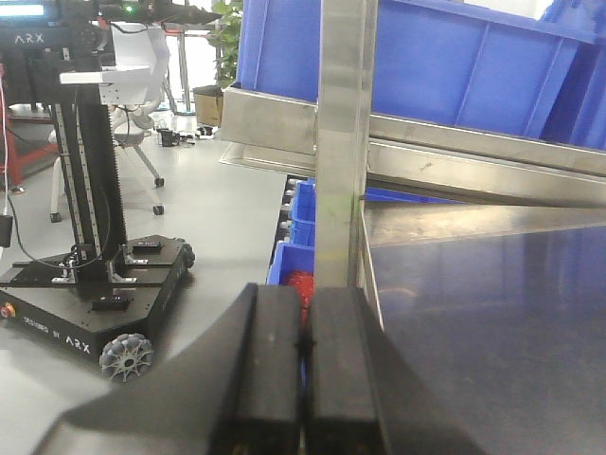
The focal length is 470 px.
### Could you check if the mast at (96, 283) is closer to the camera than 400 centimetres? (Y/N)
Y.

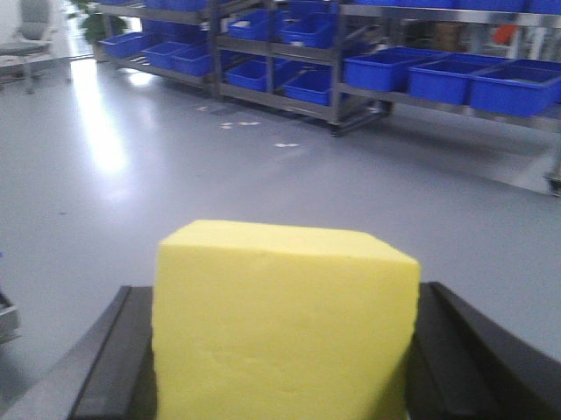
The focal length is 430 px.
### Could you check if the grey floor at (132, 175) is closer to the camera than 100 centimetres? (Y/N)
N.

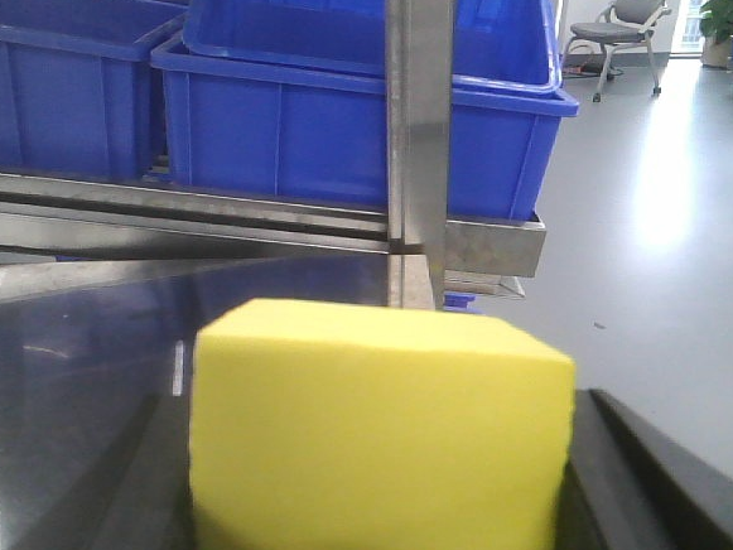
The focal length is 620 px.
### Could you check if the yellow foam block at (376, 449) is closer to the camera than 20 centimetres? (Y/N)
Y.

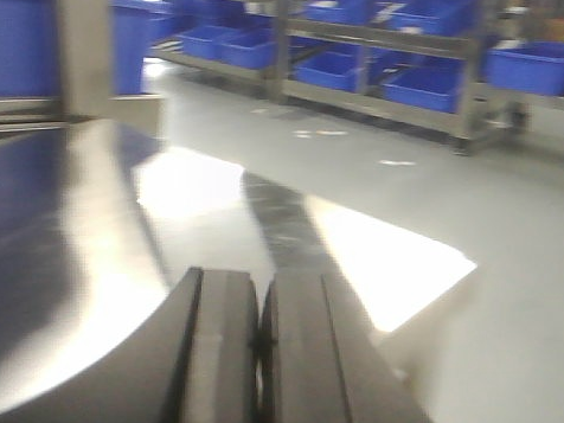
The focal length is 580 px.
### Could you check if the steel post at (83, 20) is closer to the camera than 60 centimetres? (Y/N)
N.

